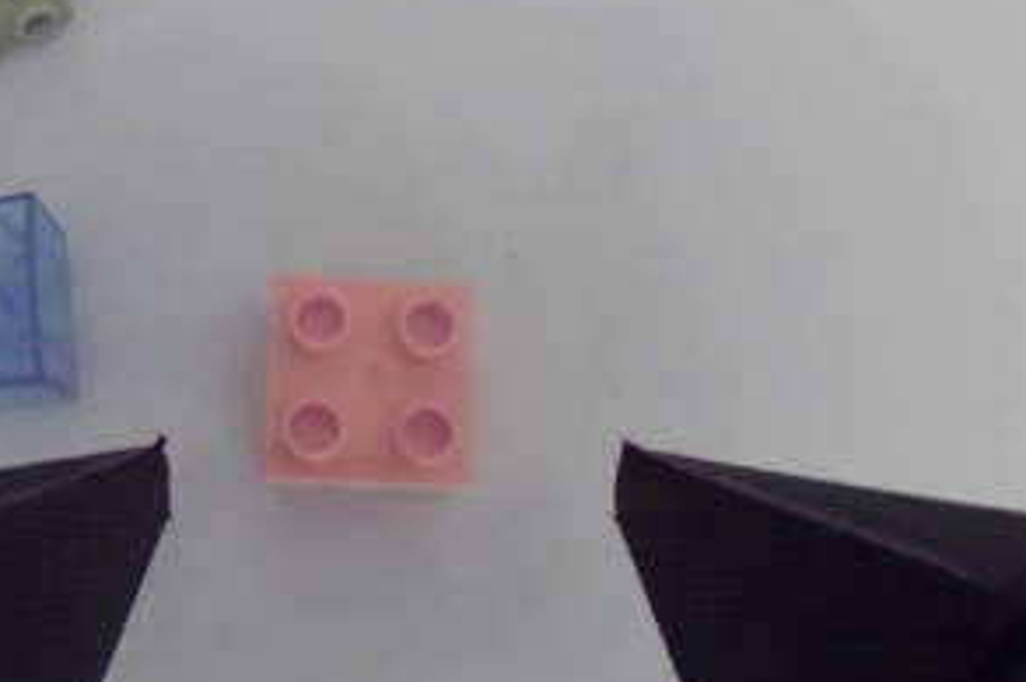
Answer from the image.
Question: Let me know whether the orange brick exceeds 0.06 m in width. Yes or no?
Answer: no

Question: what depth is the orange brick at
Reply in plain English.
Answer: I'd say 0.117 m.

